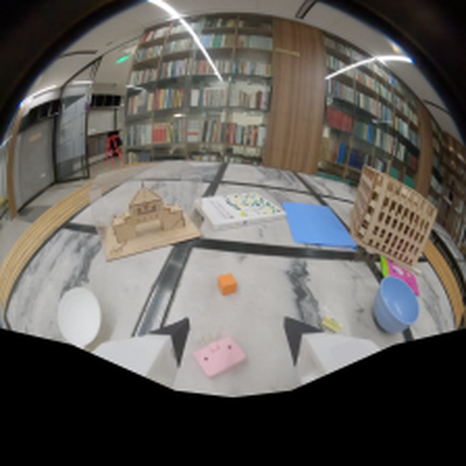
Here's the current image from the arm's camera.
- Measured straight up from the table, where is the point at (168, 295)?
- around 0 millimeters
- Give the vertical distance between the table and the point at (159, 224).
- around 43 millimeters
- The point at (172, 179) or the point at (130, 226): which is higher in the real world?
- the point at (172, 179)
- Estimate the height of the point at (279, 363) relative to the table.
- around 0 millimeters
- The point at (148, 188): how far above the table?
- around 153 millimeters
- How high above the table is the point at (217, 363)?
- around 23 millimeters
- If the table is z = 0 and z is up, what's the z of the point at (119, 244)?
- around 28 millimeters
